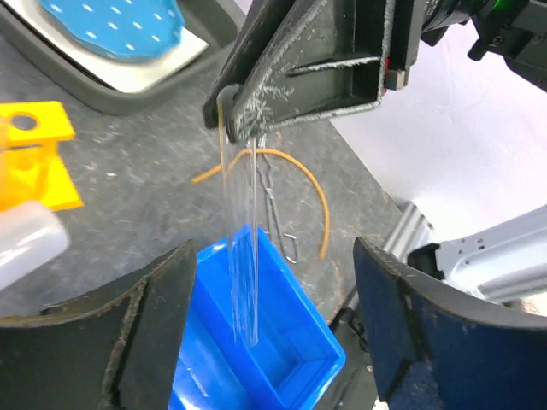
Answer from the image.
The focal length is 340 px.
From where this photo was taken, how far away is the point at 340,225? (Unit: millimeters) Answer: 628
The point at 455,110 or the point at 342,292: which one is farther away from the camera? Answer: point at 455,110
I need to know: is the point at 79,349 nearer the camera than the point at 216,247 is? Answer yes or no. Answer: yes
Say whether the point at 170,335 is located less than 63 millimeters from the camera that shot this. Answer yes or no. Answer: no
